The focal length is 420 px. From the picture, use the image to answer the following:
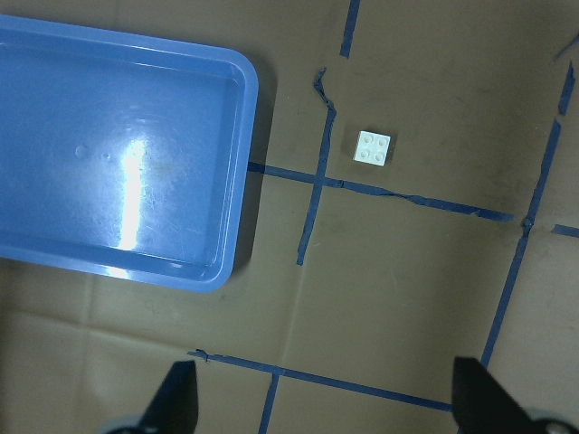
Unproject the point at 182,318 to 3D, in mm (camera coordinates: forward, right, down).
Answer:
(511, -132, 124)

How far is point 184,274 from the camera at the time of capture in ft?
1.574

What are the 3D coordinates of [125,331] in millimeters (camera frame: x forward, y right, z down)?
(519, -205, 141)

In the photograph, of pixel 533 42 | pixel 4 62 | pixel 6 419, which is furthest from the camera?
pixel 6 419

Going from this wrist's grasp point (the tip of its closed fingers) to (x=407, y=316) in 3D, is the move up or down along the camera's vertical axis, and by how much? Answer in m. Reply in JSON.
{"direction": "down", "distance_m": 0.059}

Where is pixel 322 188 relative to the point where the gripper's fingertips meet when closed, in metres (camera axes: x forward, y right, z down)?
(0.312, 0.023, -0.090)

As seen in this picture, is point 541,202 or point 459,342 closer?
point 541,202

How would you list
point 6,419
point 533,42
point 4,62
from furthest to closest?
point 6,419 → point 4,62 → point 533,42

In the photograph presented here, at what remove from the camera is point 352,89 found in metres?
0.452

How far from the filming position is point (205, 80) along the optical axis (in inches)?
18.10

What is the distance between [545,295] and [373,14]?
363 mm

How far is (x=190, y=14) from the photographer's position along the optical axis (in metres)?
0.450

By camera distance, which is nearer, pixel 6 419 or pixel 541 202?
pixel 541 202

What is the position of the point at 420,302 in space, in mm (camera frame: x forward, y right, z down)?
(487, 149, 99)

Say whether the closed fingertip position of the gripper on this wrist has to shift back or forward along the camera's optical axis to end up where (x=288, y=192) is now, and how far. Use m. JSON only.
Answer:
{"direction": "forward", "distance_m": 0.315}

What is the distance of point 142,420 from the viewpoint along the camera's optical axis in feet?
0.363

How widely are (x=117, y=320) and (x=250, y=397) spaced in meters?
0.190

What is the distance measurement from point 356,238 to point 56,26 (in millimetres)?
389

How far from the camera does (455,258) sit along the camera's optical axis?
1.559 ft

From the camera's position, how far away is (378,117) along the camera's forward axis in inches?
17.91

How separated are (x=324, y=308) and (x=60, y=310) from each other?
32.6cm

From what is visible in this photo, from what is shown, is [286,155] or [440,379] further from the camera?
[440,379]

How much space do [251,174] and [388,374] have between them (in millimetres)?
289

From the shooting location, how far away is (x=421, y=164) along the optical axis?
0.460 m

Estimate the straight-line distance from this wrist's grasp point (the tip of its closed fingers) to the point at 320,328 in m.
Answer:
0.349

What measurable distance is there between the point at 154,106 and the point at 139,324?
26.2 cm

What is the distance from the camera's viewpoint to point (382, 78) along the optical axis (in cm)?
44.7
